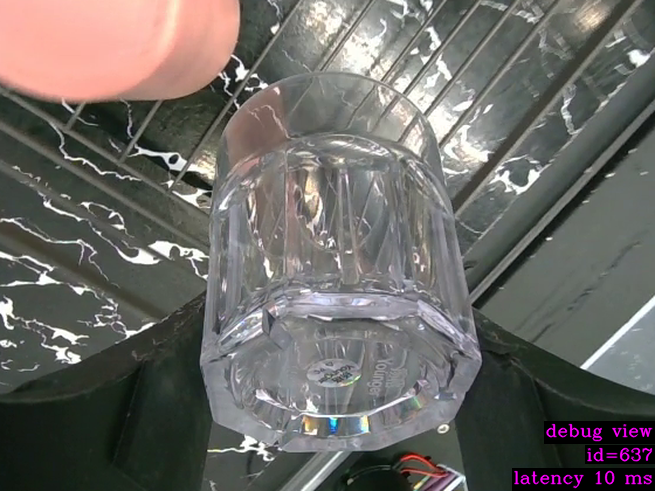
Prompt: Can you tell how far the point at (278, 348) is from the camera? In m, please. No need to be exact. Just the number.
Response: 0.10

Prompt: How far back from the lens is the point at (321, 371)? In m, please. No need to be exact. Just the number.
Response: 0.11

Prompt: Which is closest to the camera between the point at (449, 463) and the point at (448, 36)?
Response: point at (448, 36)

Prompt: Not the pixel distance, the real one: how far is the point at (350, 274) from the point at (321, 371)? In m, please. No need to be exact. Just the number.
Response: 0.03

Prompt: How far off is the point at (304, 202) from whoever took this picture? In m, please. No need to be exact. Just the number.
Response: 0.11

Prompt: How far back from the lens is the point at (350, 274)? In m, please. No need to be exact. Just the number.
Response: 0.10

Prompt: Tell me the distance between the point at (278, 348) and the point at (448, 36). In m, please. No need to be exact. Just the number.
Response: 0.24

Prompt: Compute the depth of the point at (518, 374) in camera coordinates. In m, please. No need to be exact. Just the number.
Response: 0.09

